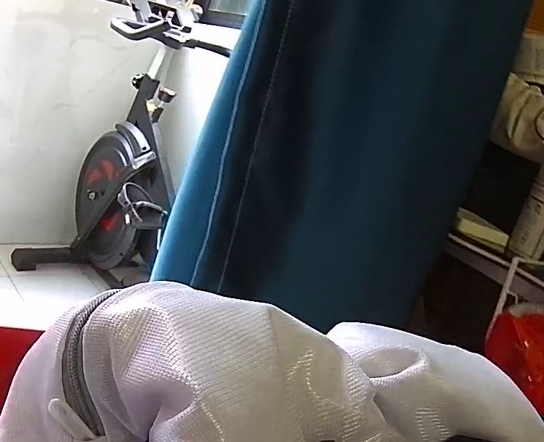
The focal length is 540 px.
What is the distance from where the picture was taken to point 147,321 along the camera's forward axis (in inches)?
5.30

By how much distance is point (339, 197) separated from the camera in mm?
550

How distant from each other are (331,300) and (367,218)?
0.329ft

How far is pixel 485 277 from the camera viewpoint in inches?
26.25

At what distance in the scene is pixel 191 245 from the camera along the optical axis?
21.70 inches

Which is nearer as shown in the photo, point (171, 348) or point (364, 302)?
point (171, 348)

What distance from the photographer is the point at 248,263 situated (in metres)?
0.547

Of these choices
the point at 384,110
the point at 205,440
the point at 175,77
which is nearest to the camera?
the point at 205,440

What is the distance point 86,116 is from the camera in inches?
79.09

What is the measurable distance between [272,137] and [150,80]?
128.4 cm

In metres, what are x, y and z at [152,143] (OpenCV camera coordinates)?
(-0.362, -0.247, 1.649)

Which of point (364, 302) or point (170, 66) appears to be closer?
point (364, 302)

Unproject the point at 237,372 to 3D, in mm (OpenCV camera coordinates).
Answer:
(-8, 36, 126)

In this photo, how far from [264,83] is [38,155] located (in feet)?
5.578

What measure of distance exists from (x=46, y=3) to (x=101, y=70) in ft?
1.152

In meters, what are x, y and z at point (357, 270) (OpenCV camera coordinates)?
(0.092, 0.052, 0.579)

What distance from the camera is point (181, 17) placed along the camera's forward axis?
172.8cm

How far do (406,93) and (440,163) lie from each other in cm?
8.2

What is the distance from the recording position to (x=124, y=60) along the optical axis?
2016 mm

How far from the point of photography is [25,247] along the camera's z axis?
1858mm

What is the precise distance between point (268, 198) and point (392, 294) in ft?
0.600

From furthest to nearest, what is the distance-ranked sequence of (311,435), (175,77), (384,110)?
1. (175,77)
2. (384,110)
3. (311,435)

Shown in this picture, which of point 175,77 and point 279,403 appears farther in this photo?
point 175,77
